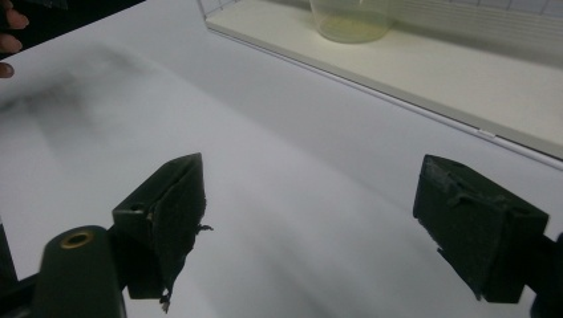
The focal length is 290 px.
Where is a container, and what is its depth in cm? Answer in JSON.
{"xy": [352, 21], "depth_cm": 25.1}
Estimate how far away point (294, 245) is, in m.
0.165
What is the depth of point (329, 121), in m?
0.228
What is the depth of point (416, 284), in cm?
14.2
